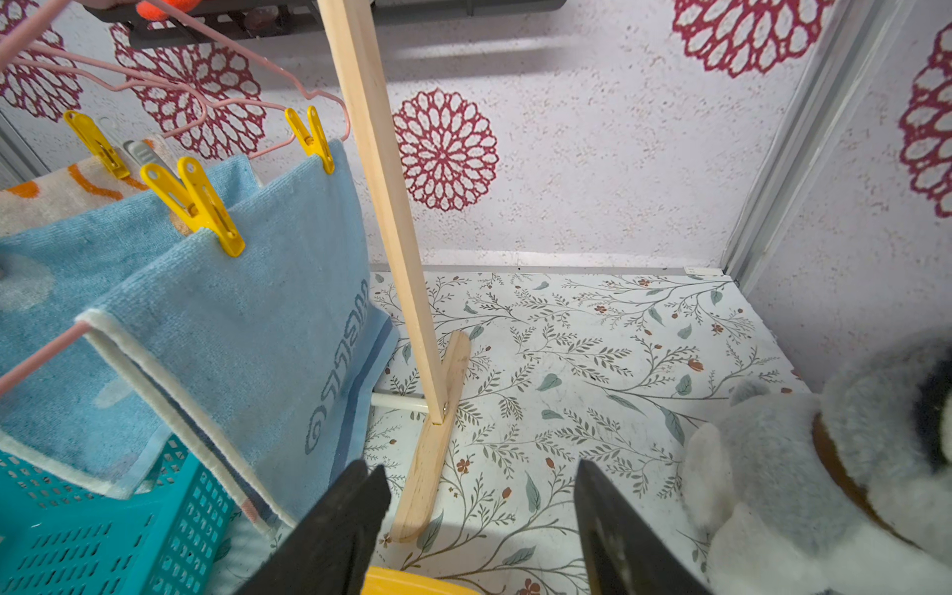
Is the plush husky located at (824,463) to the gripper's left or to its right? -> Right.
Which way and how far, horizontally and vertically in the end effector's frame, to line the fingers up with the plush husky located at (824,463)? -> Right by 0.204 m and down by 0.082 m.
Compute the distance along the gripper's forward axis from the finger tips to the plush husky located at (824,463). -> 0.070 m.
